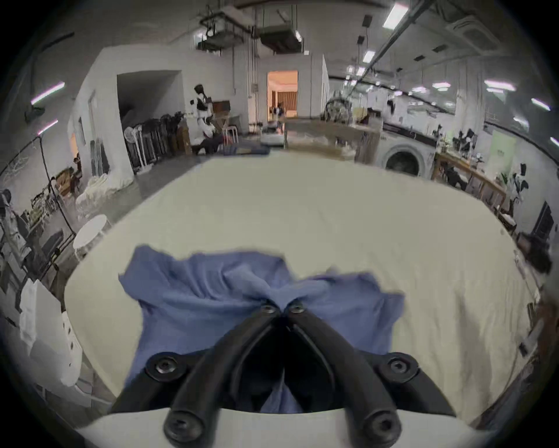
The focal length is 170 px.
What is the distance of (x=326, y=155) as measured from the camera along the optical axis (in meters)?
1.457

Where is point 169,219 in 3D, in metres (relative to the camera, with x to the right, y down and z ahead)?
(-0.302, -0.014, 0.389)

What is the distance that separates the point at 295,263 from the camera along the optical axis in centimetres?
30.3

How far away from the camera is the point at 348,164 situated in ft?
2.663

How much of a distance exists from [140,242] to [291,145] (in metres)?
1.763

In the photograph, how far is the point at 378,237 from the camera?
1.194 ft

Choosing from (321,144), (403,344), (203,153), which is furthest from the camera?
(203,153)

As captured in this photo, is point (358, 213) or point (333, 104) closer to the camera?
point (358, 213)

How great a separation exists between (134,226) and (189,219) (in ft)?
0.623

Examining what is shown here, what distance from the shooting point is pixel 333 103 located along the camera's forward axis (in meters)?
1.245

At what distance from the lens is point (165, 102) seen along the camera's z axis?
3.173 metres

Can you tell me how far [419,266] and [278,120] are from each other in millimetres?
1512

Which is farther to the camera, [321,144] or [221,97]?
[221,97]

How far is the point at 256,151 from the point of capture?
808mm

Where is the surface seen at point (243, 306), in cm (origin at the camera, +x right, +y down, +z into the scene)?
(-4.0, 9.1, 16.8)

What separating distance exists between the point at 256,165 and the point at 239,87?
5.863 meters

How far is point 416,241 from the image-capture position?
352 millimetres

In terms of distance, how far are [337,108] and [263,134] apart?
8.265 feet

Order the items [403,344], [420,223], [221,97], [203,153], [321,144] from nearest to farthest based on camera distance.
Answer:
1. [403,344]
2. [420,223]
3. [321,144]
4. [203,153]
5. [221,97]

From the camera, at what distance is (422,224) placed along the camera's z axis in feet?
1.342

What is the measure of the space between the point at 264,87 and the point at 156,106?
382.6 centimetres

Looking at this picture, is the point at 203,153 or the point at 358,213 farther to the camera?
the point at 203,153

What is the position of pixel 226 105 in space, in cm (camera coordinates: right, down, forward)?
(-169.0, -375.5, 418.0)
